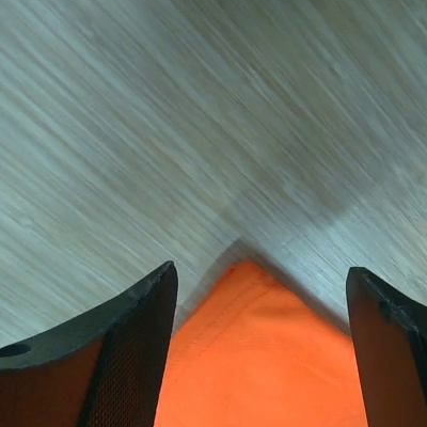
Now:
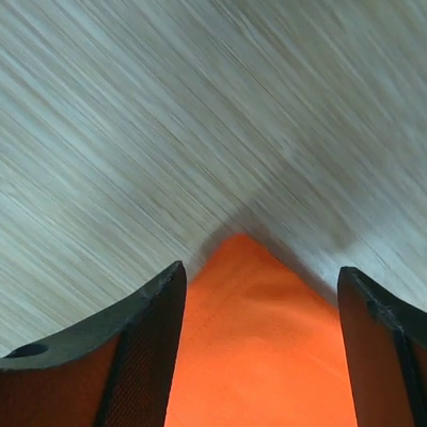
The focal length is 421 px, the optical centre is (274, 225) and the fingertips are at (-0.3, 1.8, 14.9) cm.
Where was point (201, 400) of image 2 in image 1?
[206, 409]
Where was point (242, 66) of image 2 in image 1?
[249, 112]
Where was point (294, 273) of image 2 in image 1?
[295, 295]
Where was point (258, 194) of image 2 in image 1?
[261, 224]
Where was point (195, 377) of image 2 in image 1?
[201, 387]
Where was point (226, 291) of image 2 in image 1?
[233, 312]
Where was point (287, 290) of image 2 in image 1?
[290, 310]
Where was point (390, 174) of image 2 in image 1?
[379, 205]
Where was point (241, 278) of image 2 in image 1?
[247, 299]
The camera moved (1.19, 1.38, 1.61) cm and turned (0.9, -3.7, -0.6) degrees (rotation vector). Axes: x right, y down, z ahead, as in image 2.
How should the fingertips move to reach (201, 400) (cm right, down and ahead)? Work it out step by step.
In image 1: (206, 409)
Lens distortion: small
Corrected for the turn = (206, 409) rotated by (-0.9, 3.7, 0.6) degrees = (231, 415)
Parallax in x = 231 - 201 = 30 px
Pixels from centre = 231 - 274 = -43 px
Depth = (focal length * move right - pixels from centre * move ahead) / parallax = (421 * 1.19 - (-43) * 1.61) / 30 = (500.99 - (-69.23)) / 30 = 570.22 / 30 = 19.0 cm
Right of the camera = (x - centre x) * depth / focal length = (201 - 274) * 19.0 / 421 = -3.3 cm
Down from the camera = (y - centre y) * depth / focal length = (400 - 225) * 19.0 / 421 = 7.9 cm
Offset = (right, down, depth) - fingertips = (-3.3, 7.9, 19.0) - (-0.3, 1.8, 14.9) = (-3.0, 6.1, 4.1) cm
Would closing now pinch that exact spot? no
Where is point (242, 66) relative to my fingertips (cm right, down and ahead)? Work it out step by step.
In image 1: (249, 112)
Lens distortion: small
Corrected for the turn = (249, 112) rotated by (-0.9, 3.7, 0.6) degrees = (277, 119)
Parallax in y = 119 - 66 = 53 px
Pixels from centre = 119 - 225 = -106 px
Depth = (focal length * move down - pixels from centre * move ahead) / parallax = (421 * 1.38 - (-106) * 1.61) / 53 = (580.98 - (-170.66)) / 53 = 751.64 / 53 = 14.2 cm
Right of the camera = (x - centre x) * depth / focal length = (242 - 274) * 14.2 / 421 = -1.1 cm
Down from the camera = (y - centre y) * depth / focal length = (66 - 225) * 14.2 / 421 = -5.4 cm
Offset = (right, down, depth) - fingertips = (-1.1, -5.4, 14.2) - (-0.3, 1.8, 14.9) = (-0.8, -7.2, -0.7) cm
Would closing now pinch that exact spot? no
